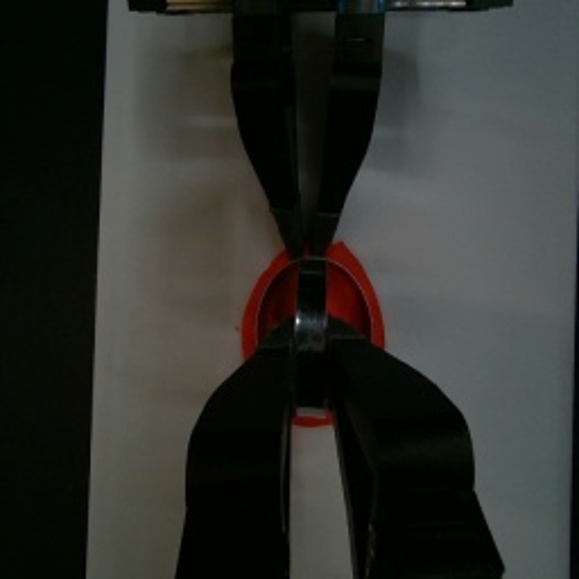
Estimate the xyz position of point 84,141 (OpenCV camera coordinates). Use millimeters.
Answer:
(-118, -65, 205)

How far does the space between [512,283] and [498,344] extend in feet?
0.079

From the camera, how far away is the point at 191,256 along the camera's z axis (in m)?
0.191

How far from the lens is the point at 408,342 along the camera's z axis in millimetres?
179

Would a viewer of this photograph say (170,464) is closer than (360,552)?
No

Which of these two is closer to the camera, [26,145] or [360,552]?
[360,552]

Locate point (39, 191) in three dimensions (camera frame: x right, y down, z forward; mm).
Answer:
(-145, -43, 205)

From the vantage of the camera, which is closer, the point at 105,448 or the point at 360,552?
the point at 360,552

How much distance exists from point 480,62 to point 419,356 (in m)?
0.123

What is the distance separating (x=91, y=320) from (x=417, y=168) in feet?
0.616

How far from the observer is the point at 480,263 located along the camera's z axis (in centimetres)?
17.7

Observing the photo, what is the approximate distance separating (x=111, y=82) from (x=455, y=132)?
19.4 cm

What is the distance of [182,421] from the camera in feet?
0.609

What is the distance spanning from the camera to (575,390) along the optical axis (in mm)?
169

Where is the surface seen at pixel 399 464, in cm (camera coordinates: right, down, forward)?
(2.2, 2.6, 7.0)

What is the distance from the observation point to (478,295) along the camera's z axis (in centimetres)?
17.6

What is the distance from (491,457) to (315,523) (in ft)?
0.293

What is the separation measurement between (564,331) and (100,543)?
0.252 metres

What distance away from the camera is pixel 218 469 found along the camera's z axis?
70 millimetres

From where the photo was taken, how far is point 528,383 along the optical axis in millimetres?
170

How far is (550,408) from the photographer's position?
0.169 meters
